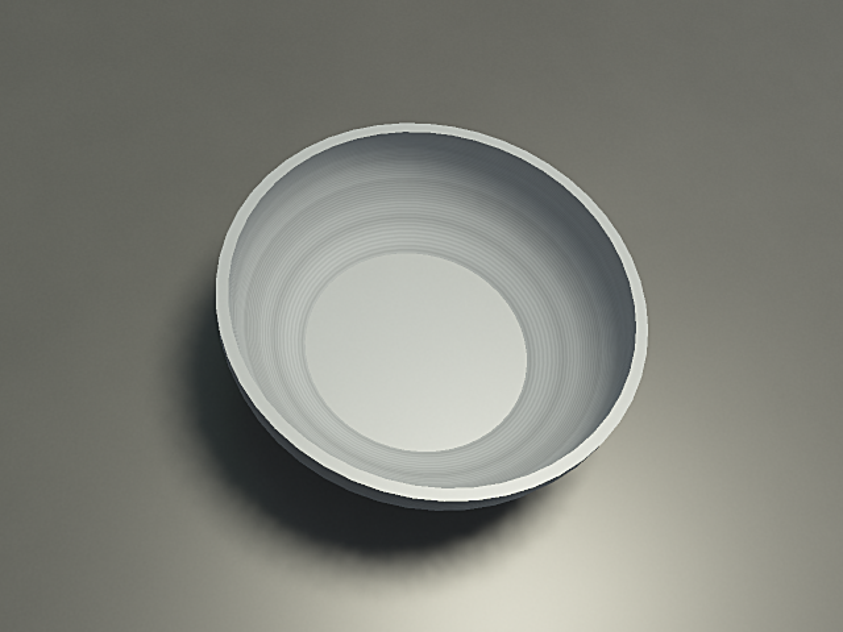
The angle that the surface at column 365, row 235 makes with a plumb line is 58 degrees.
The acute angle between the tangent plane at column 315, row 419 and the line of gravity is 56 degrees.
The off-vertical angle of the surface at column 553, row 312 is 52 degrees.
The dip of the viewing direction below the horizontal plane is 59 degrees.
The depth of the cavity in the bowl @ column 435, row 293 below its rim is 2.7 cm.
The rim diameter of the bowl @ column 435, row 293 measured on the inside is 9.5 cm.
